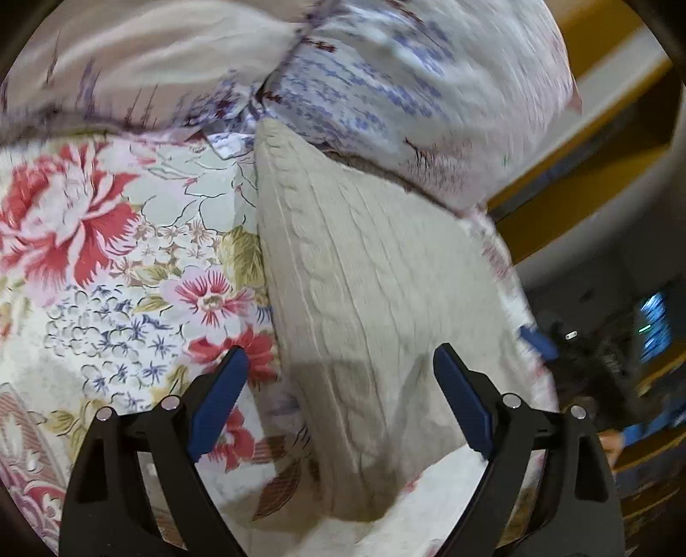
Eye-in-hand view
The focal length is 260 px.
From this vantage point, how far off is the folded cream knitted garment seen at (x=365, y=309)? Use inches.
4.8 in
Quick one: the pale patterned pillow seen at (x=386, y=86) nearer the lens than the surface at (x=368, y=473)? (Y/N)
N
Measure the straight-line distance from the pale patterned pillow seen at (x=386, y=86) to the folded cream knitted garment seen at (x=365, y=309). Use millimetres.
215 mm
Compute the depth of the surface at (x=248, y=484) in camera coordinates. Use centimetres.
8.8 cm
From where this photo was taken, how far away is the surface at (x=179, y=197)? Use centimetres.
13.4 cm
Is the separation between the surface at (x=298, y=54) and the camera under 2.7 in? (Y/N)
N
